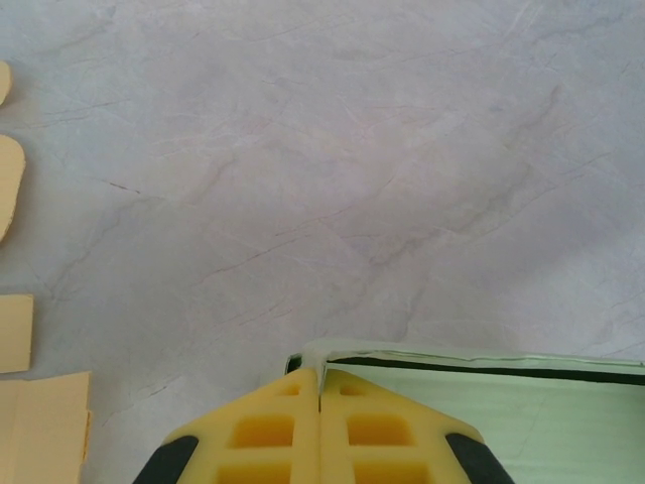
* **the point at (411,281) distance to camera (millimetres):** 240
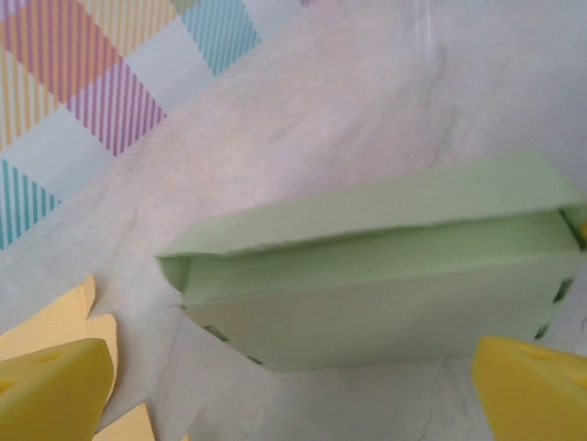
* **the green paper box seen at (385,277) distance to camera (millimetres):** 127
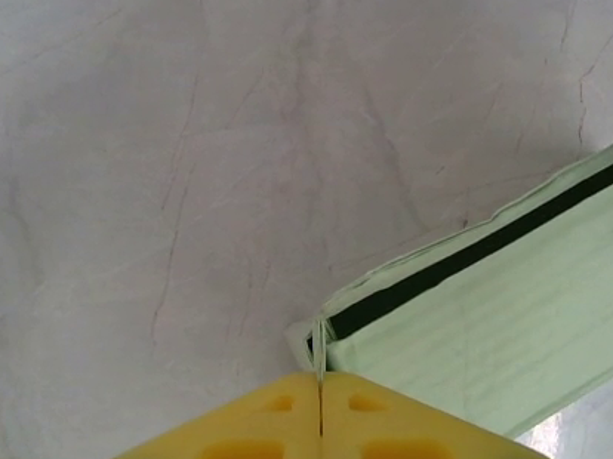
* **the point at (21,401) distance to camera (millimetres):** 212
